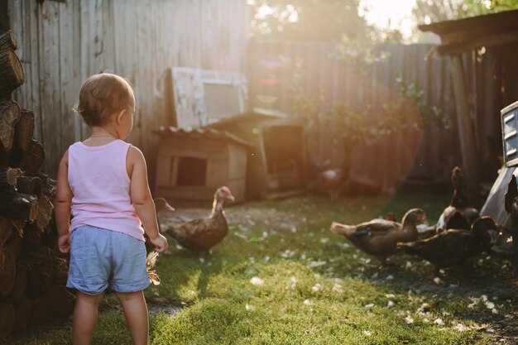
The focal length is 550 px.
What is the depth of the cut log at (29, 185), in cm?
326.8
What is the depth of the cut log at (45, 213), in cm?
355.7
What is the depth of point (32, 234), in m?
3.592
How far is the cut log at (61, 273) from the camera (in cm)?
380.9
